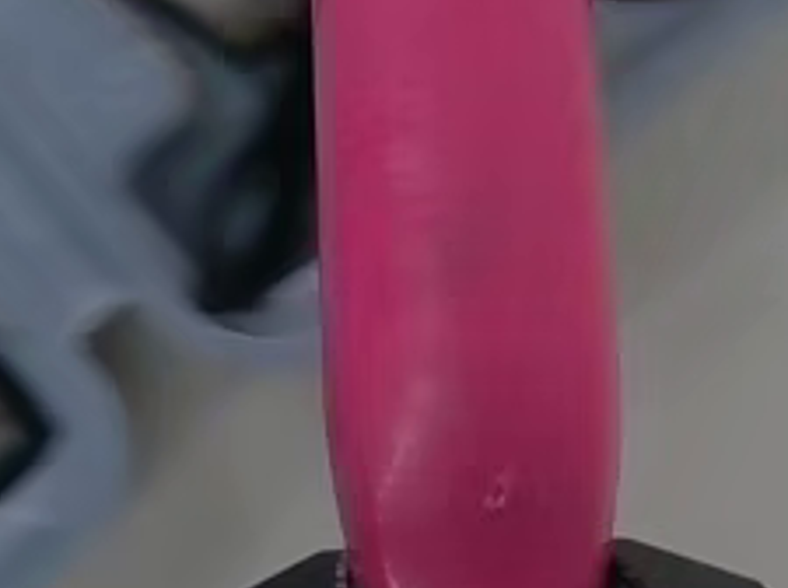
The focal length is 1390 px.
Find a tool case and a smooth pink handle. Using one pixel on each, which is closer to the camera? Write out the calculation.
Tool case: pixel (50, 166), depth ≈ 15.3 cm
Smooth pink handle: pixel (464, 246), depth ≈ 9.2 cm
Comparison: 9.2 < 15.3
Closer to the camera: smooth pink handle
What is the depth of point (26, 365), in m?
0.152
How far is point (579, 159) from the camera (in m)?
0.096
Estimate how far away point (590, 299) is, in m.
0.094
